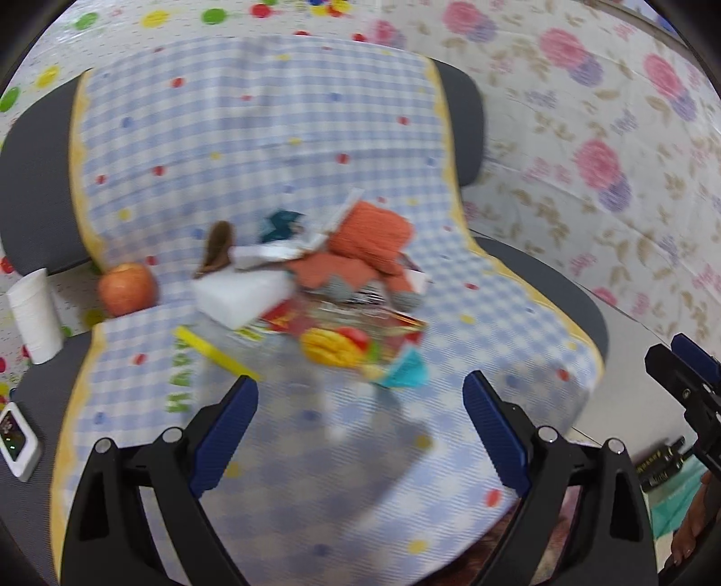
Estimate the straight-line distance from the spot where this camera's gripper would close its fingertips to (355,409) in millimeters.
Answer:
63

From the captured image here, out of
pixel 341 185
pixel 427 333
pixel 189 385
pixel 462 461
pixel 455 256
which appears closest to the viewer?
pixel 462 461

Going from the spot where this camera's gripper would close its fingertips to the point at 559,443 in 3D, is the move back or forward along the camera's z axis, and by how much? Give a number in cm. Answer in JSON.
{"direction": "back", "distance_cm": 7.1}

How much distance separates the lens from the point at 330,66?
0.949 ft

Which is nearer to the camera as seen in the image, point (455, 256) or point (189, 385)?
point (189, 385)

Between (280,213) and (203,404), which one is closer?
(203,404)

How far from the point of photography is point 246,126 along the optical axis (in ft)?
0.878

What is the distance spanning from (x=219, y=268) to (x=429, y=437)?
23.2cm

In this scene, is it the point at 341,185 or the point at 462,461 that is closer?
the point at 462,461

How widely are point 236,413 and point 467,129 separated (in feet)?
1.793

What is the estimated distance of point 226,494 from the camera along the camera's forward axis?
126mm

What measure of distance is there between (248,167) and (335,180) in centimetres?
12.7

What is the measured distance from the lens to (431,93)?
1.197 feet

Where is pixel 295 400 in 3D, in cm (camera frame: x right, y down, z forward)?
(-4.5, 6.7, 18.3)

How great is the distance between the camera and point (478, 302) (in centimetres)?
31.3

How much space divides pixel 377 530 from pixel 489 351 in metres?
0.187

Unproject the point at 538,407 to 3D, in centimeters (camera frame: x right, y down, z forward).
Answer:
(15.5, 8.9, 19.4)

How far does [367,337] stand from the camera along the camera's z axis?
21.9 centimetres

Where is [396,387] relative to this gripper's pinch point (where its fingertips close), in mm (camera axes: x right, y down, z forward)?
(27, 26, 67)

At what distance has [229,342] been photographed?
0.738 feet

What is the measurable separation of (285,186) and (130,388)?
29.9 centimetres

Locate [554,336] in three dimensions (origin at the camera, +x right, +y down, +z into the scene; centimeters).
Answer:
(22.7, 3.7, 26.5)

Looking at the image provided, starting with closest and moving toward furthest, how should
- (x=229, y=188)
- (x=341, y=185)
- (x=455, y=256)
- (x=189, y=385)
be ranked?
(x=189, y=385) < (x=229, y=188) < (x=341, y=185) < (x=455, y=256)

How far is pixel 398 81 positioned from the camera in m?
0.340

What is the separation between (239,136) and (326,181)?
0.138 m

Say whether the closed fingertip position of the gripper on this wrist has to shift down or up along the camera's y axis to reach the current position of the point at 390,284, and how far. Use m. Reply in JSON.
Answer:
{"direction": "up", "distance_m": 0.056}

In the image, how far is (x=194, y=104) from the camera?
0.215 m
